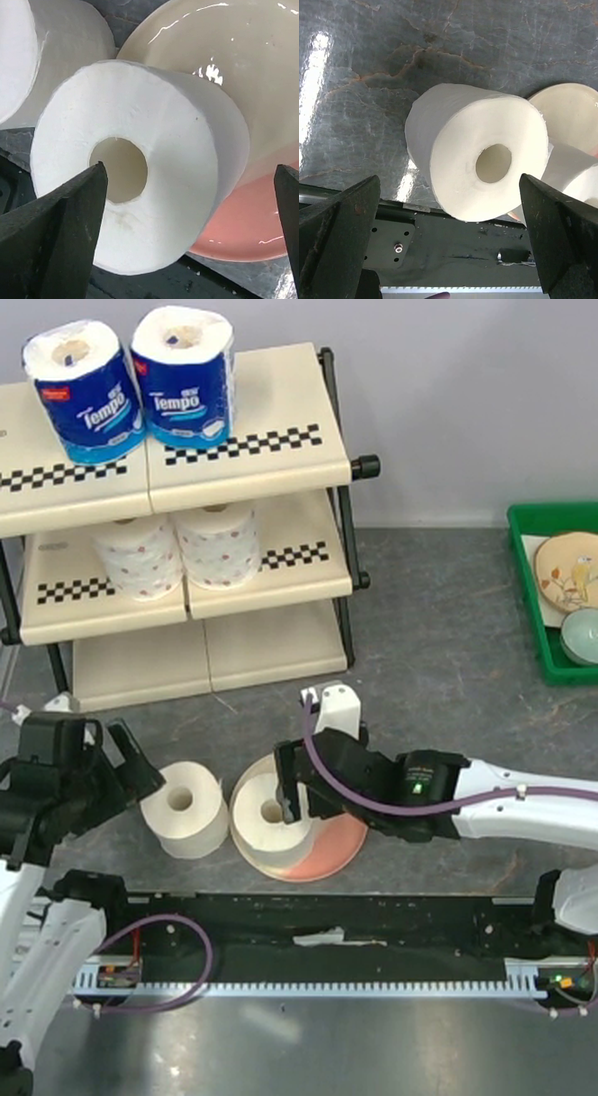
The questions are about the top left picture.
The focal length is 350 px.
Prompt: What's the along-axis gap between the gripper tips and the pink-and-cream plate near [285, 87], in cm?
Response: roughly 10.5 cm

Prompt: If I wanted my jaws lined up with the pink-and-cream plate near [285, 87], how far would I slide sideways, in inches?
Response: right 2.7 in

